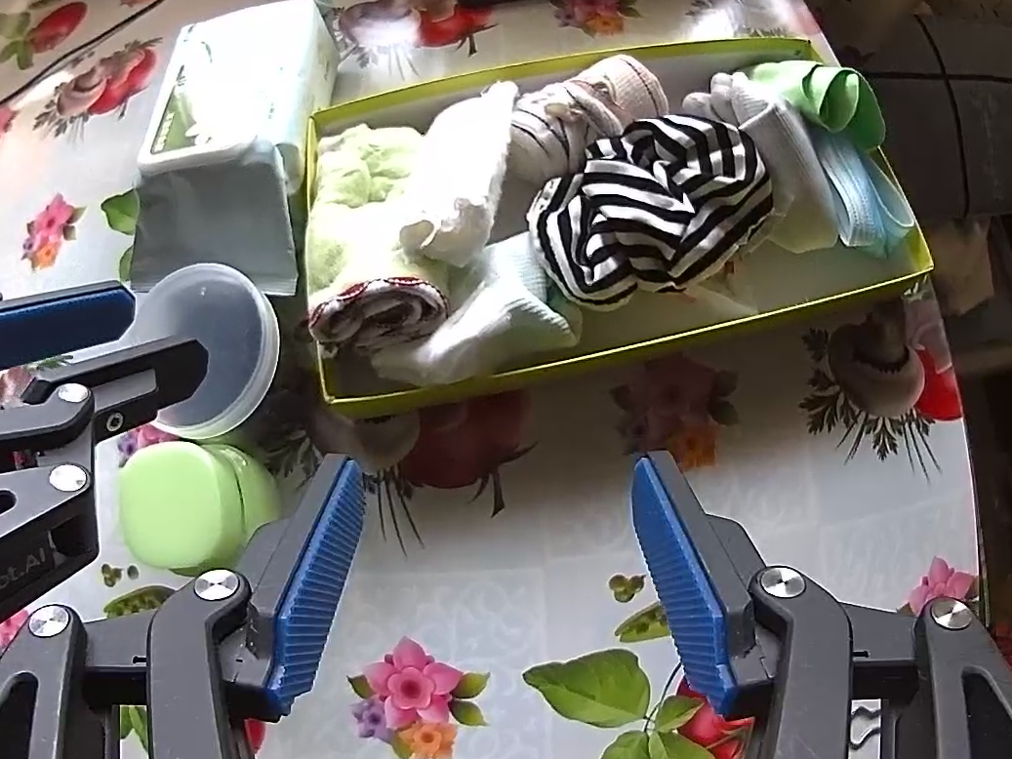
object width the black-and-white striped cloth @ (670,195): 0.069 m.
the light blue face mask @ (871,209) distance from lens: 0.236 m.
